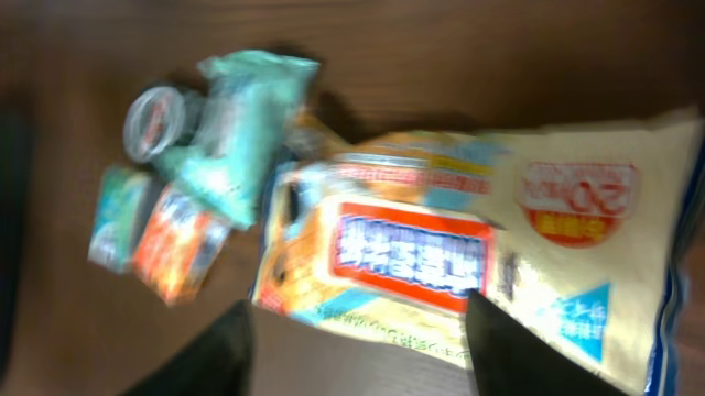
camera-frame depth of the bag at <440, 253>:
16 centimeters
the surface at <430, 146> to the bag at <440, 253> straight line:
5 centimeters
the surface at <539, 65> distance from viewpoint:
19 centimeters
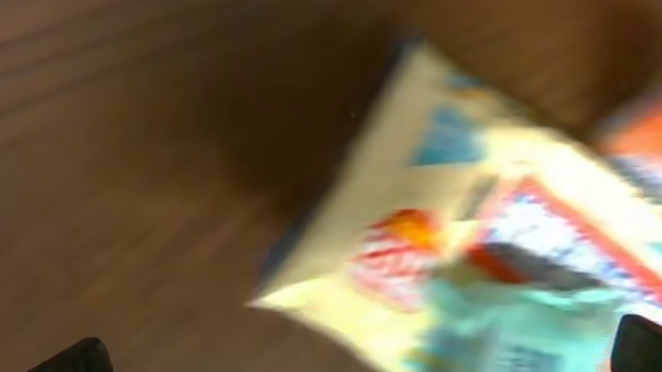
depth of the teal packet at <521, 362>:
19 centimeters
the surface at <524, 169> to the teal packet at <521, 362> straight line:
8 centimeters
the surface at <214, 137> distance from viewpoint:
22 centimeters
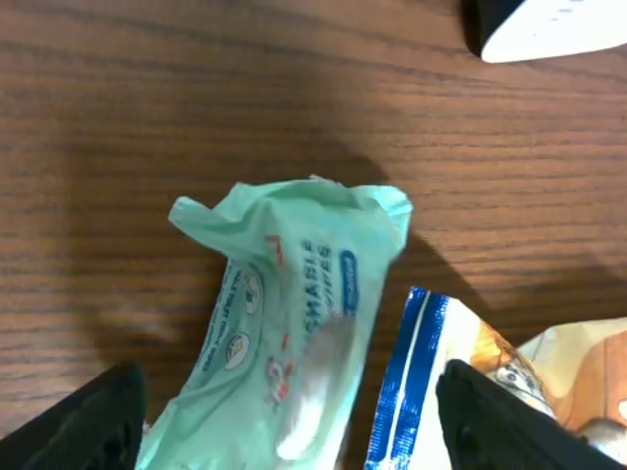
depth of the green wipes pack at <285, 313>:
10 centimeters
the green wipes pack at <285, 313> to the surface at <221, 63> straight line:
9 centimeters
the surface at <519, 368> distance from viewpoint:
12 centimeters
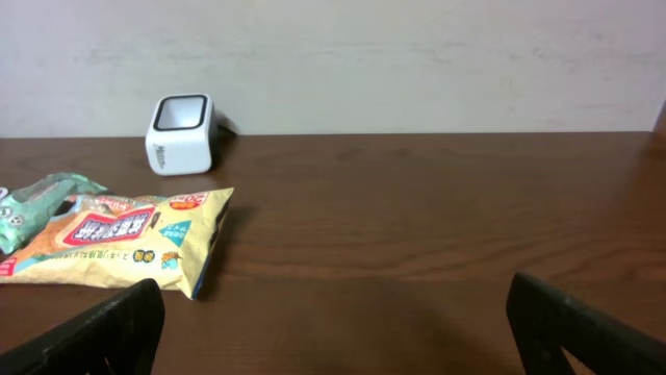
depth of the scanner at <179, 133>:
47 centimeters
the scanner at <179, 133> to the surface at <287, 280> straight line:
28 centimeters
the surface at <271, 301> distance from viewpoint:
30 centimeters
